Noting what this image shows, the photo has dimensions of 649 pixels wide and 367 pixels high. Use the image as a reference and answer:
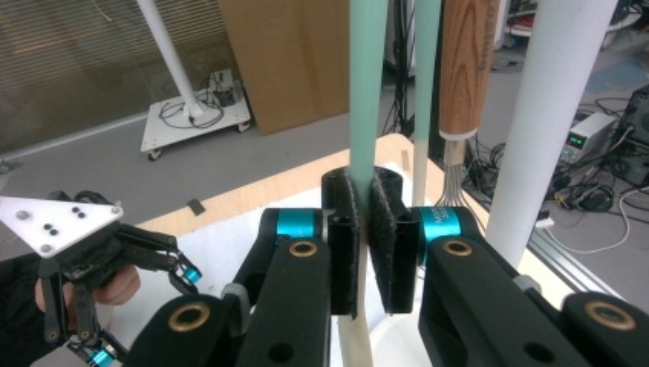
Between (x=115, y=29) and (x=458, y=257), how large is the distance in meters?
2.593

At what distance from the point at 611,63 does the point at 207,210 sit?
8.215 feet

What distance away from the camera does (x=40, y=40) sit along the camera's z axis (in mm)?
1978

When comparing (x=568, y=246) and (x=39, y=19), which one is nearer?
(x=568, y=246)

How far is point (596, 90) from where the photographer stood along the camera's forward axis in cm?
180.6

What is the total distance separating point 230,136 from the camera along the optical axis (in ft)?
6.635

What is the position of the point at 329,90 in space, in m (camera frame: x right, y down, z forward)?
(0.029, -0.531, 1.926)

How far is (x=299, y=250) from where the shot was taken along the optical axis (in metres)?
0.070

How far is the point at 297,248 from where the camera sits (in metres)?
0.070

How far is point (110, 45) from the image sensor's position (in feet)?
6.901

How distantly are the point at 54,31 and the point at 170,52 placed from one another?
0.758m

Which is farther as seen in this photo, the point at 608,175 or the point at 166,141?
the point at 166,141

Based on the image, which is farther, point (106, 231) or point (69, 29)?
point (69, 29)

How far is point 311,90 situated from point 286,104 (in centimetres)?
16.0

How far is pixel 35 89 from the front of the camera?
211.5 centimetres

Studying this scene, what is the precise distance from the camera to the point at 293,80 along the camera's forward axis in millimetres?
1824

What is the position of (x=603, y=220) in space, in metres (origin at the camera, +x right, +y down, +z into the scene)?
(1.005, 0.138, 1.189)
